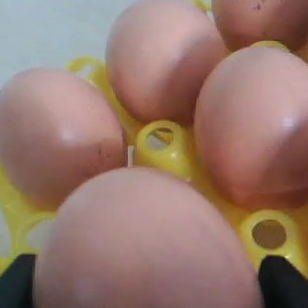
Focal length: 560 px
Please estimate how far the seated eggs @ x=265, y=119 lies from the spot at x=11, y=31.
198 millimeters.
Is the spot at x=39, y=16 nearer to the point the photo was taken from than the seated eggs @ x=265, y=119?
No.
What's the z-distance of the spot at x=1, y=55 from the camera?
297 millimeters.
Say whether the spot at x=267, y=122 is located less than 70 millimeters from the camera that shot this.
No.
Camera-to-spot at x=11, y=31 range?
307 millimeters.
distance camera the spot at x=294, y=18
193 millimeters.
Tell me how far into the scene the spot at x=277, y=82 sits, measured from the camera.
152 millimeters.
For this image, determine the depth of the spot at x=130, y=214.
100 millimeters.
